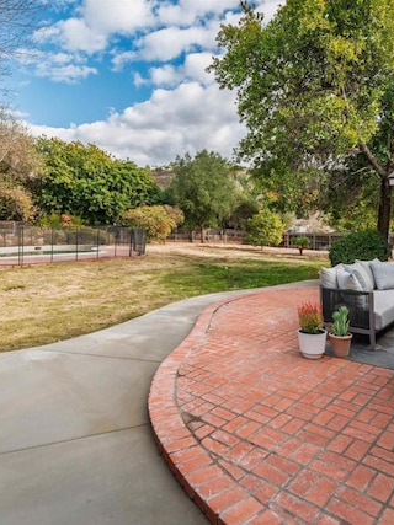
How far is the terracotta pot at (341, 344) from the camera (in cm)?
396.5
